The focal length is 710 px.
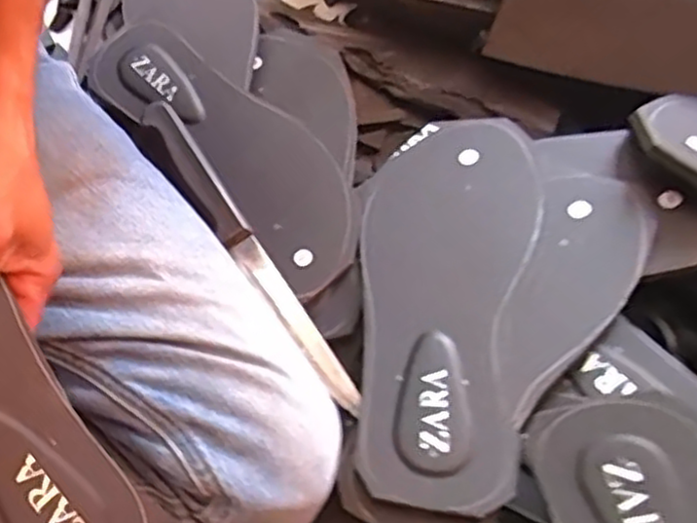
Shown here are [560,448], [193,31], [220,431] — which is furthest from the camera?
[193,31]

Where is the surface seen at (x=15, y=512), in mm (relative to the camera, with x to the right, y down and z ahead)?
(-143, 108, 284)

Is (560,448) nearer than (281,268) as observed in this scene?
Yes

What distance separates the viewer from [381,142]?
56.2 centimetres

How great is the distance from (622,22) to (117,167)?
1.183ft

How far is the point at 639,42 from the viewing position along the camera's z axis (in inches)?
21.46

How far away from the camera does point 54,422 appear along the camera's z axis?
30.1 cm

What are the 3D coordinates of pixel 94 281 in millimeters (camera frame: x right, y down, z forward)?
(-135, 11, 356)

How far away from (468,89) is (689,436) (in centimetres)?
28.9

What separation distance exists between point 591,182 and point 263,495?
28.1 centimetres

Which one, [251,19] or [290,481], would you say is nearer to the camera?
[290,481]

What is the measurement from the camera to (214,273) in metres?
0.387

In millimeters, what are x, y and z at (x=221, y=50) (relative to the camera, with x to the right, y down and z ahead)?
(-99, -164, 531)

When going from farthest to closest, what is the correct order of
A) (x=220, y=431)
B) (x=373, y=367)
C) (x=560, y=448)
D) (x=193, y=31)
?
(x=193, y=31) > (x=373, y=367) > (x=560, y=448) > (x=220, y=431)

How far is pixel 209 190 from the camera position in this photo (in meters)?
0.469

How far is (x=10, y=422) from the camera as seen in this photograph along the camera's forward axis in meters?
0.290

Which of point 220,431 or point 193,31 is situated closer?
point 220,431

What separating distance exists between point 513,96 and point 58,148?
1.104 ft

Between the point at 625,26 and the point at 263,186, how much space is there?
10.63 inches

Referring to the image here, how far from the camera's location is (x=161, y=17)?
1.739ft

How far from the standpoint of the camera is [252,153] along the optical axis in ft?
1.617

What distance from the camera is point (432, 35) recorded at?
56.3cm
